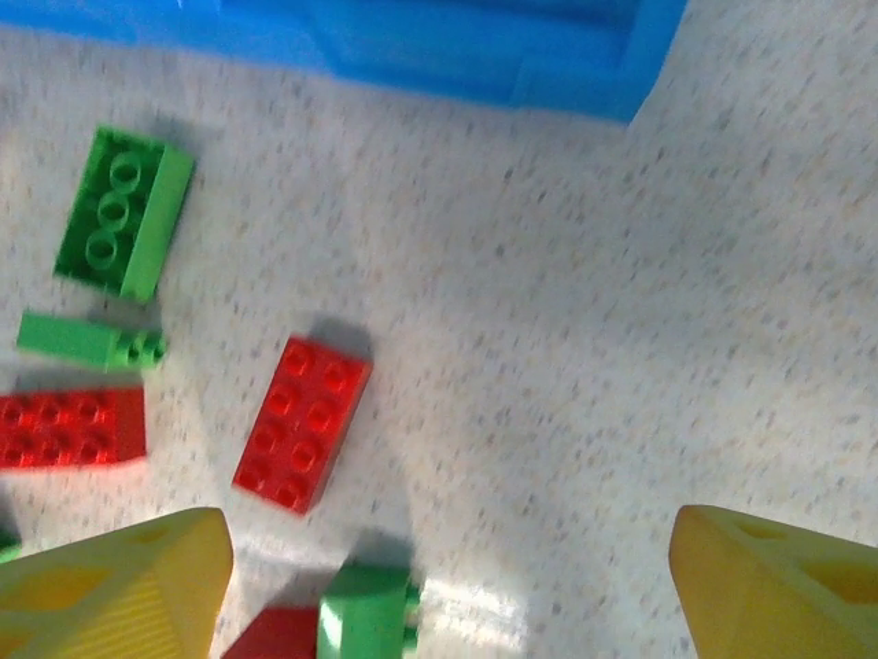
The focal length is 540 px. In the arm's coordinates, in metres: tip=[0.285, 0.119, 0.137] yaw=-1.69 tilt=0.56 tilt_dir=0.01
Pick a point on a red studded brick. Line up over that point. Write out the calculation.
Red studded brick: pixel (302, 424)
Where the gripper would land: (472, 449)
Error right in the picture ≈ -0.063 m
Error up in the picture ≈ 0.011 m
Picture right, in the arm's axes = (cos(yaw), sin(yaw)) = (cos(-1.69), sin(-1.69)) = (-0.119, -0.993)
Picture up, in the arm's axes = (-sin(yaw), cos(yaw)) = (0.993, -0.119)
Move = error right × picture right + error up × picture up = -0.063 × (-0.119, -0.993) + 0.011 × (0.993, -0.119) = (0.018, 0.061) m
New position = tip + move = (0.285, 0.119) + (0.018, 0.061) = (0.303, 0.180) m
Length of the move = √(0.018² + 0.061²) = 0.064 m
Lined up already (within 0.02 m)? 0.064 ≥ 0.02, so no
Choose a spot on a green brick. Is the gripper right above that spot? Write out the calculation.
Green brick: pixel (125, 212)
Where the gripper would land: (472, 449)
Error right in the picture ≈ -0.140 m
Error up in the picture ≈ 0.097 m
Picture right, in the arm's axes = (cos(yaw), sin(yaw)) = (cos(-1.69), sin(-1.69)) = (-0.119, -0.993)
Picture up, in the arm's axes = (-sin(yaw), cos(yaw)) = (0.993, -0.119)
Move = error right × picture right + error up × picture up = -0.140 × (-0.119, -0.993) + 0.097 × (0.993, -0.119) = (0.113, 0.127) m
New position = tip + move = (0.285, 0.119) + (0.113, 0.127) = (0.398, 0.246) m
Length of the move = √(0.113² + 0.127²) = 0.170 m
Lined up (within 0.02 m)? 0.170 ≥ 0.02, so no
